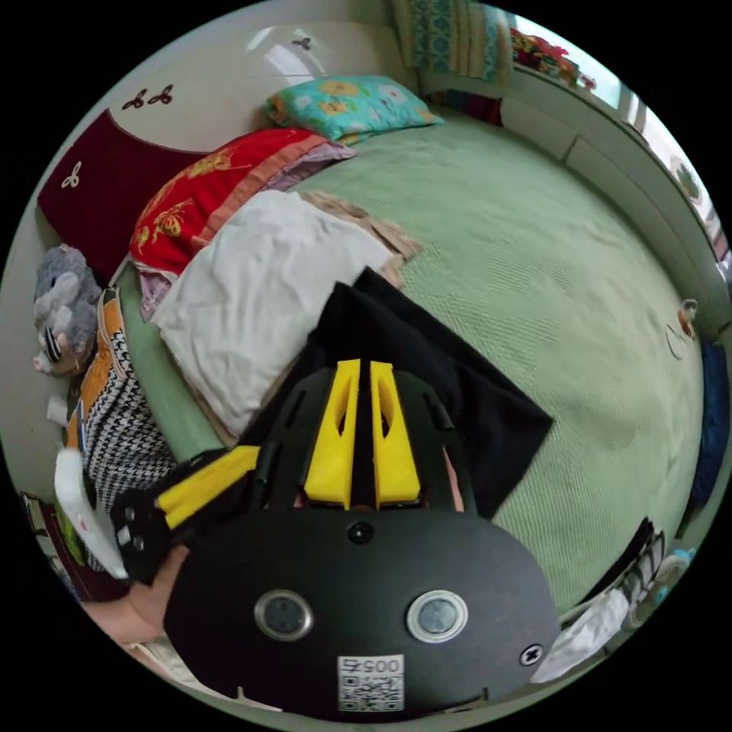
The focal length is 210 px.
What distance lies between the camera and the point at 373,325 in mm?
224

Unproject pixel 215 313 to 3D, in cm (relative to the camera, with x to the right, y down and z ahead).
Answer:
(-22.3, -8.4, 25.6)

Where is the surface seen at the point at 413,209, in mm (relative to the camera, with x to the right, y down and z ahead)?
(85, -310, 338)

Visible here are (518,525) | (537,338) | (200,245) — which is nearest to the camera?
(518,525)

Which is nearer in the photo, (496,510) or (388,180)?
(496,510)

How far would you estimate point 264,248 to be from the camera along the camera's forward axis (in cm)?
26.7

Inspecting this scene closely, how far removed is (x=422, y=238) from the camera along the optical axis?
31.3 cm

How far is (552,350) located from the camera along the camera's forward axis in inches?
9.51

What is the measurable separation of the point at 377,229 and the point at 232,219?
0.25 m

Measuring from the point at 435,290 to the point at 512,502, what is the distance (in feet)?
1.00

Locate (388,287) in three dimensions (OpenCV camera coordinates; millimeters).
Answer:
(24, -103, 253)

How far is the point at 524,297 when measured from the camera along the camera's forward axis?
0.27m

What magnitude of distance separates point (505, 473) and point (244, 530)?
268 millimetres

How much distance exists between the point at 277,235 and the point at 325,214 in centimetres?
8.9

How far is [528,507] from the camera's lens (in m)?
0.20

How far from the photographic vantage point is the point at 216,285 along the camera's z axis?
0.26 metres

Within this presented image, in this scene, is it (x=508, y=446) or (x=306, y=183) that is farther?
(x=306, y=183)

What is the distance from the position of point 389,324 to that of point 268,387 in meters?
0.17

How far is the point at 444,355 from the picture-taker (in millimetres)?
235

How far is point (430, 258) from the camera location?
0.30m

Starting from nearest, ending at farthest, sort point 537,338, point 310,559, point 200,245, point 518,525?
1. point 310,559
2. point 518,525
3. point 537,338
4. point 200,245

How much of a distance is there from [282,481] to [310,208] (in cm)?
40.3

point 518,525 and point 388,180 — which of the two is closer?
point 518,525
